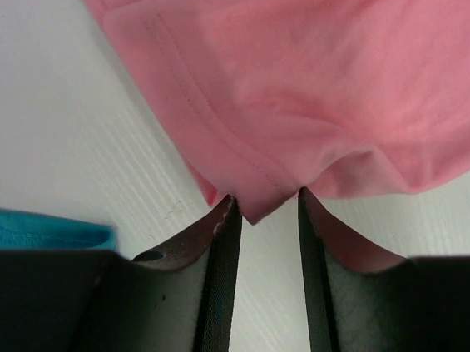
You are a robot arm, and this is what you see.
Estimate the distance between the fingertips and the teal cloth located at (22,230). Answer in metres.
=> roughly 0.130 metres
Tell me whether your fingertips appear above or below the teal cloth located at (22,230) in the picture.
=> above
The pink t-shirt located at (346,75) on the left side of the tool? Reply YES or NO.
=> NO
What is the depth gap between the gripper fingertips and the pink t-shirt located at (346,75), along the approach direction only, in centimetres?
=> roughly 4.2 centimetres
